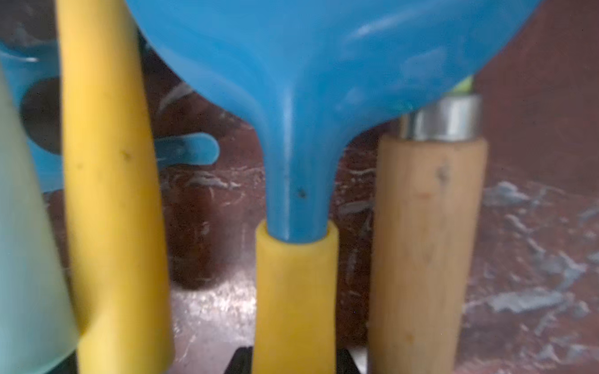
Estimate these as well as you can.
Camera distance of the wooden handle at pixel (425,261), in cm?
7.0
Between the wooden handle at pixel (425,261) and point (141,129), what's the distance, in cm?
7.7
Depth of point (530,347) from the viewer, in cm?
9.7
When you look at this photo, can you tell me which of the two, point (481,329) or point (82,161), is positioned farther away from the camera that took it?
point (481,329)
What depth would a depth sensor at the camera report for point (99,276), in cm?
7.5
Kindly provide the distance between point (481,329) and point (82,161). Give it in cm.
12.5
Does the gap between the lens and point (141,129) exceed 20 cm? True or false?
False
